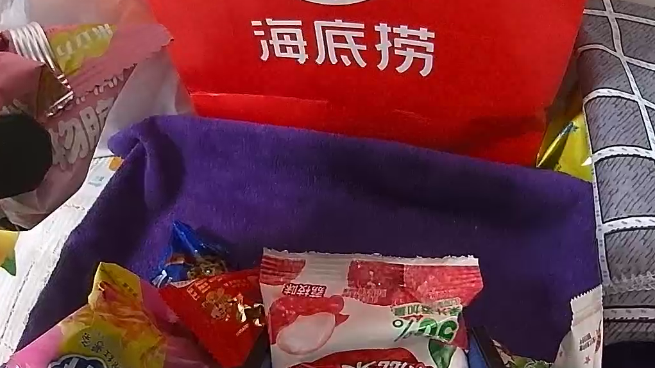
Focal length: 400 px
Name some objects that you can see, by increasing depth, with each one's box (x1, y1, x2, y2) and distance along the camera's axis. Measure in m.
1. red candy wrapper: [159, 268, 264, 368], 0.156 m
2. blue plastic package: [152, 221, 230, 288], 0.201 m
3. yellow snack packet: [536, 112, 593, 182], 0.211 m

